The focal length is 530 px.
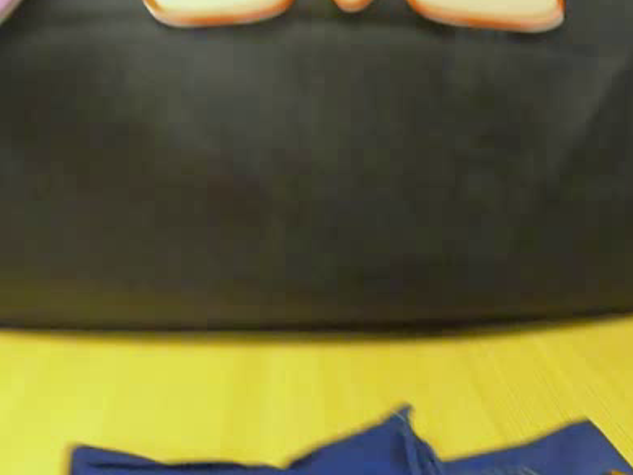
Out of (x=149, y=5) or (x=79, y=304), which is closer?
(x=149, y=5)

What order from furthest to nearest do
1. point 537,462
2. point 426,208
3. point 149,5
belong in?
point 426,208 → point 149,5 → point 537,462

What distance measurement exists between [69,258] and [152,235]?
97 millimetres

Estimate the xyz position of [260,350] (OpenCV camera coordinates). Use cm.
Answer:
(-5.7, 12.0, 49.2)

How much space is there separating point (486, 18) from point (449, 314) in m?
0.316

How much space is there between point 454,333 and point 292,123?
27.9cm

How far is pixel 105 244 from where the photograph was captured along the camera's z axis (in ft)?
1.491

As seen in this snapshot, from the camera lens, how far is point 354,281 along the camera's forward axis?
0.476 metres

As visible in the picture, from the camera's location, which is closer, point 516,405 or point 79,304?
point 516,405

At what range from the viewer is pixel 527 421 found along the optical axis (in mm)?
364

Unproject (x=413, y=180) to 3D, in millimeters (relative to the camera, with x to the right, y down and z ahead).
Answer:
(80, -55, 434)

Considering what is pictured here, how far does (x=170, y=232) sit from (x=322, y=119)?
169 mm

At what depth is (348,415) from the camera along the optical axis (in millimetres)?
395

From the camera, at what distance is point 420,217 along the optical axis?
44.9cm

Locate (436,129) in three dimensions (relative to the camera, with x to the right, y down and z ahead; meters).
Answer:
(0.095, -0.102, 0.415)

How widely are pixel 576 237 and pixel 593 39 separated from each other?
22.1 cm

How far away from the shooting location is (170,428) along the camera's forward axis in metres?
0.387

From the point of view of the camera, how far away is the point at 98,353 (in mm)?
493

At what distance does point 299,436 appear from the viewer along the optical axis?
374 mm

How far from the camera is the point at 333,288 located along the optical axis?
478 millimetres

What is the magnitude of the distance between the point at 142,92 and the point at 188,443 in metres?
0.307

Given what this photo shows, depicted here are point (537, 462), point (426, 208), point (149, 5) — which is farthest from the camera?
point (426, 208)

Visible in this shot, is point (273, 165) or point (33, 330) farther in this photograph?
point (33, 330)
